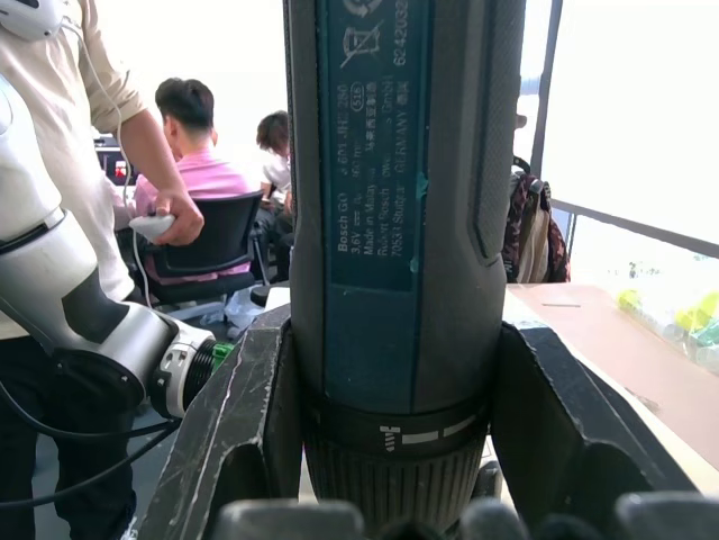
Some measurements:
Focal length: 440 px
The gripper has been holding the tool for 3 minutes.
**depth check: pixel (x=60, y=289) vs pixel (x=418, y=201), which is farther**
Pixel (x=60, y=289).

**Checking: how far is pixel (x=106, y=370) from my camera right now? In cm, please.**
28.5 centimetres.

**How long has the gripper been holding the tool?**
It has been holding the tool for 3 minutes.

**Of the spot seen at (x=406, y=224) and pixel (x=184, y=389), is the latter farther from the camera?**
Yes.

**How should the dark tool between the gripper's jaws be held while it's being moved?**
Keep a firm, steady grip on its body so it doesn't slip or twist.

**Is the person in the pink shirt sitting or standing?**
Sitting down

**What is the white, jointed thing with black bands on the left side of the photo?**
A robot arm

